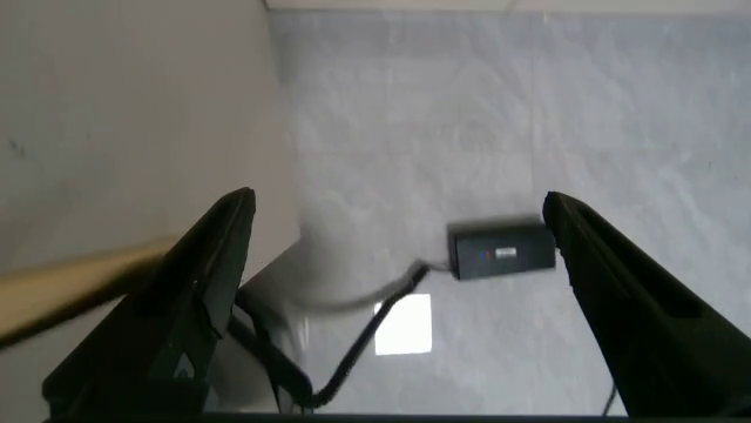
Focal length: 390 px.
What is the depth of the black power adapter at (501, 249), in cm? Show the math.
Real size ~ 10.8 cm
Edges: (499, 221), (504, 274)
Size in the image = sqrt((504 - 499)**2 + (274 - 221)**2) = 53 px
Distance from the camera = focal length * real size / size in the image = 390 * 10.8 / 53 = 79.5 cm
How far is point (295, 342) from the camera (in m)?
0.797
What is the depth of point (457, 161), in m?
0.793
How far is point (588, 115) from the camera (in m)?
0.808
